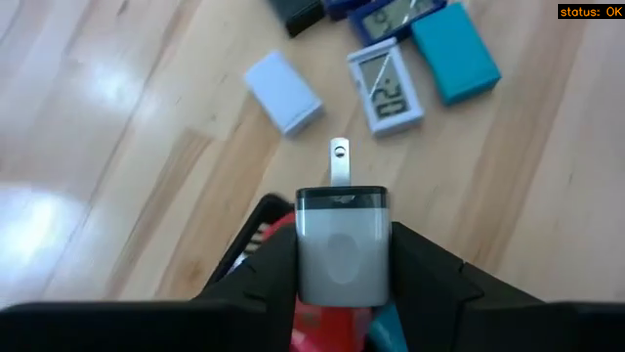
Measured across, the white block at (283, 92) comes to 3.5 centimetres.
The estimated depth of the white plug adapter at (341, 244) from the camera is 8.9 centimetres.
